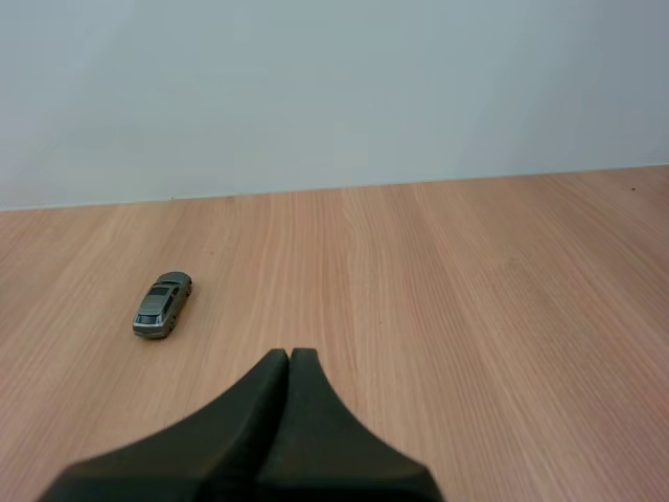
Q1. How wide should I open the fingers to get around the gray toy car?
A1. 2.7 cm

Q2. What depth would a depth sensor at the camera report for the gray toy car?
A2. 29.5 cm

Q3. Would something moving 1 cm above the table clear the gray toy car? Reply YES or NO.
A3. NO

